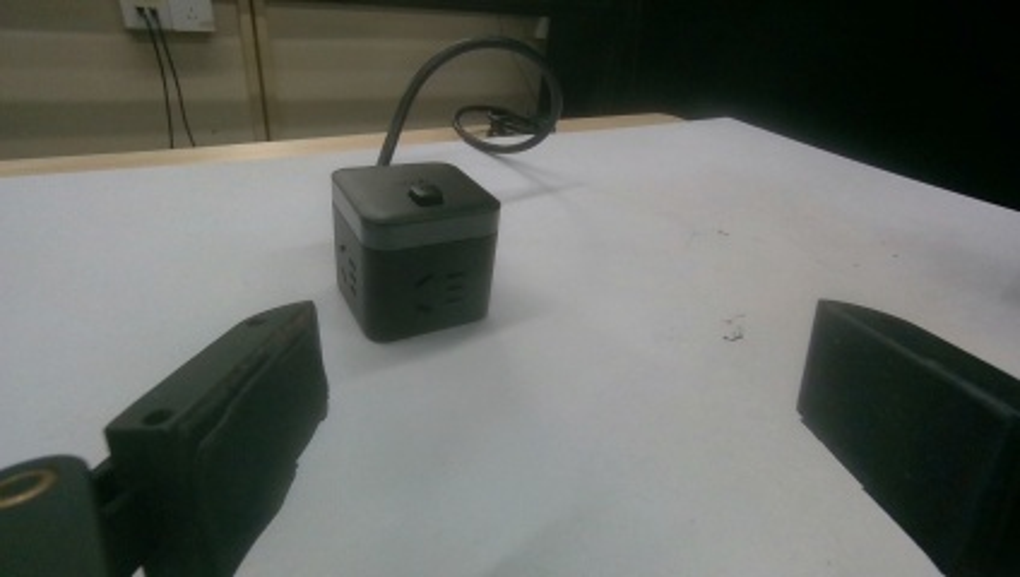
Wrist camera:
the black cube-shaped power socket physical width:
6.9 cm
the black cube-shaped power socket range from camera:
20.2 cm
